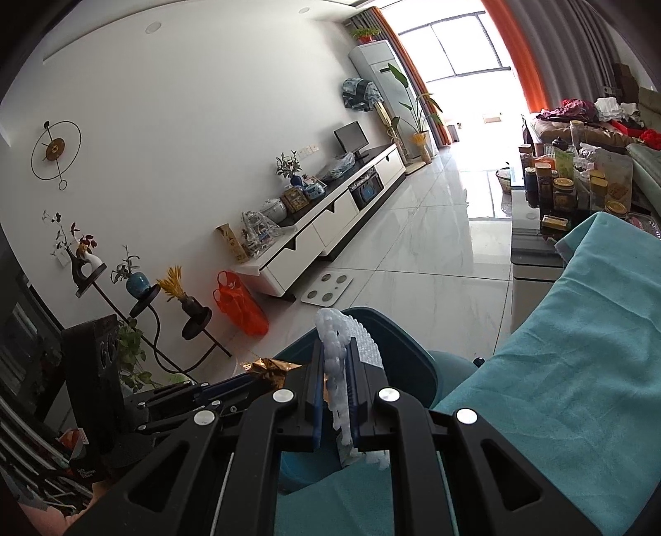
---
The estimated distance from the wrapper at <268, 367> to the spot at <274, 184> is 2.00 m.
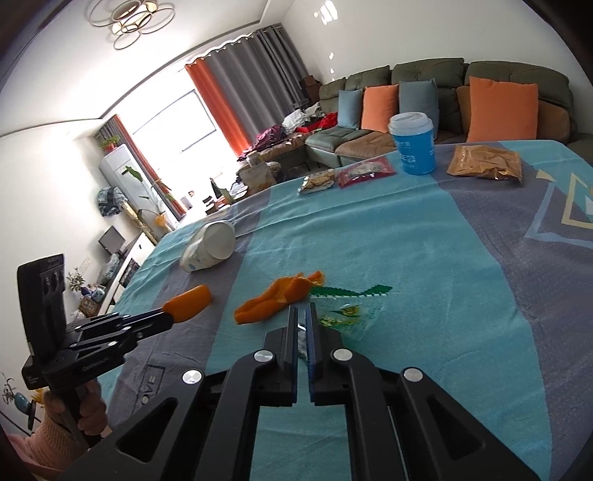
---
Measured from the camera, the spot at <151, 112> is 2.75 m away.
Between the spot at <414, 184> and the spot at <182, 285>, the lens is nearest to the spot at <414, 184>.
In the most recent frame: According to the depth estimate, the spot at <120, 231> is 2.52 m from the camera.
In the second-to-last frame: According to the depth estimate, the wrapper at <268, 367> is 0.19 m from the camera.
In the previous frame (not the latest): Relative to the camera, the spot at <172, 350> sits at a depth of 1.46 m.
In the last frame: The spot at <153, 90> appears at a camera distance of 2.51 m.
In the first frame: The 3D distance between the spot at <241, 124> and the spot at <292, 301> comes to 1.48 m.
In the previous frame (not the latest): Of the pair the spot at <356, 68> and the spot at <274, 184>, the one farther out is the spot at <356, 68>.
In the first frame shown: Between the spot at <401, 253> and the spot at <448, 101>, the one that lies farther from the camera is the spot at <448, 101>.
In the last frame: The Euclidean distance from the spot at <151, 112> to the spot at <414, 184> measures 4.43 m.
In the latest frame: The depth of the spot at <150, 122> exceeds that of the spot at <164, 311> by 2.71 m.
